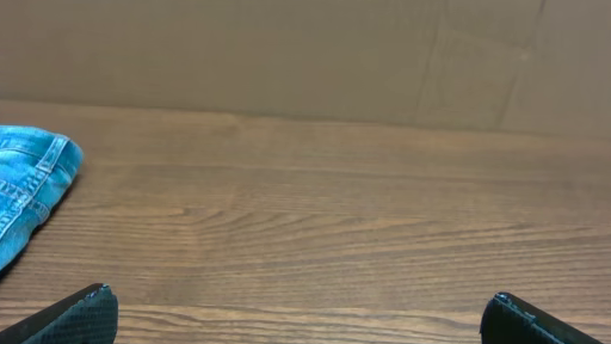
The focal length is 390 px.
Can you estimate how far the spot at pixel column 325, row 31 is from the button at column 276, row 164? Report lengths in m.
I'd need a view that shows the button, and this one doesn't.
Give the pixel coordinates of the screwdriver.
The camera can't see the screwdriver from here.
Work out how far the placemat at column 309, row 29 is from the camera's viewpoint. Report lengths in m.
No placemat in view, so I can't say.
